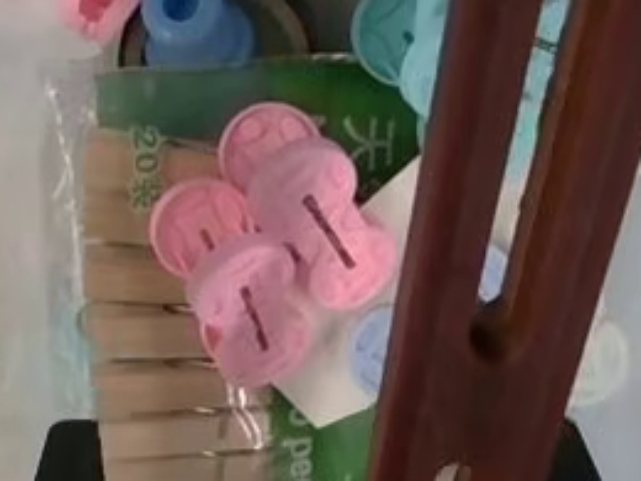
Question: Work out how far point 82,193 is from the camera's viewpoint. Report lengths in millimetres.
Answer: around 269 millimetres

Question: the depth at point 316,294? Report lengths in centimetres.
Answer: around 25.7 centimetres

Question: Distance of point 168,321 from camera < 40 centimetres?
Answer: yes

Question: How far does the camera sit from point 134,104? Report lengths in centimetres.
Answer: around 25.5 centimetres

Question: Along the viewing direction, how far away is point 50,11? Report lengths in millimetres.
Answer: around 256 millimetres

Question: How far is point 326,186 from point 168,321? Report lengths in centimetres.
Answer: around 6.5 centimetres

